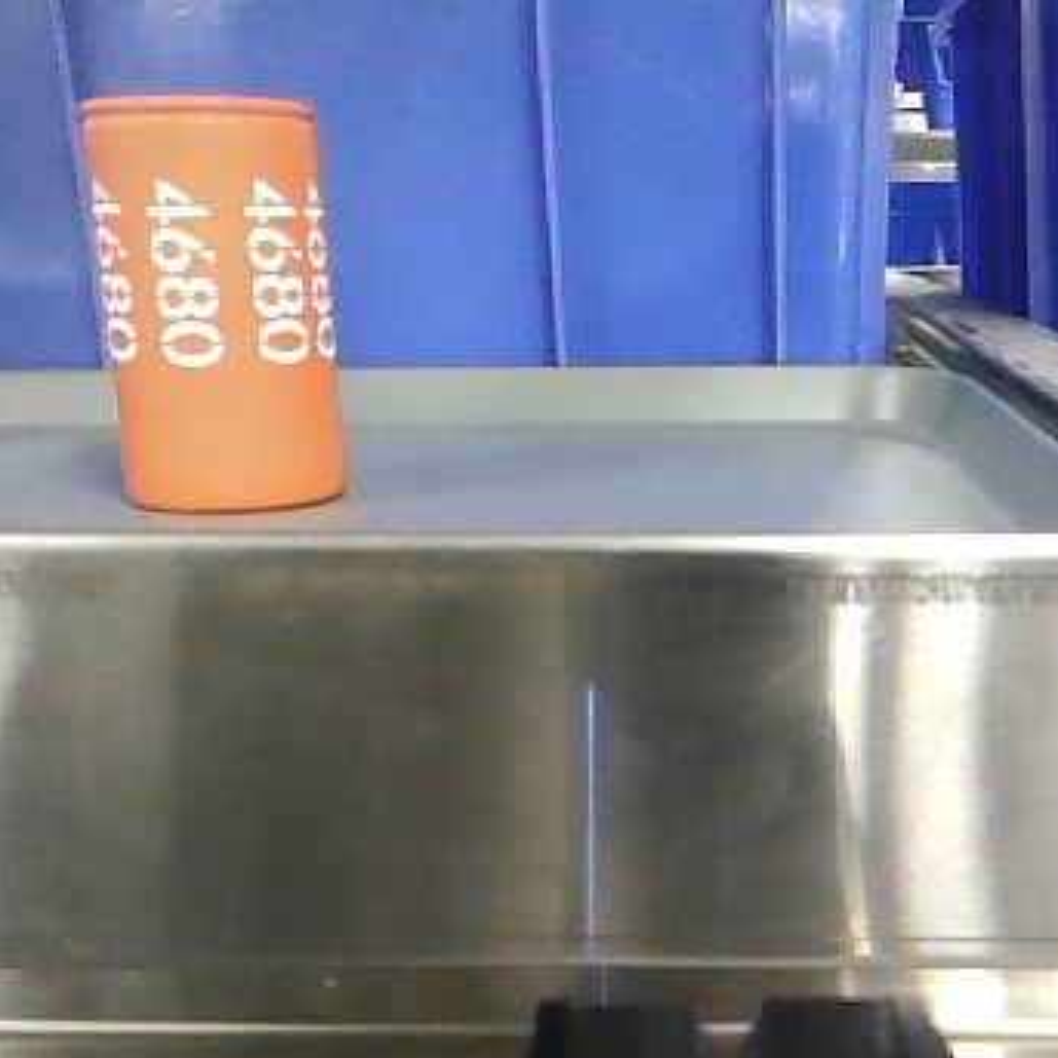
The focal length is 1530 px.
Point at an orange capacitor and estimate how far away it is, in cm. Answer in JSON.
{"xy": [214, 300], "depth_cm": 30.0}
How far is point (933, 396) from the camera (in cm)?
43.5
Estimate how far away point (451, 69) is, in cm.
43.8
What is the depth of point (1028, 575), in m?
0.210
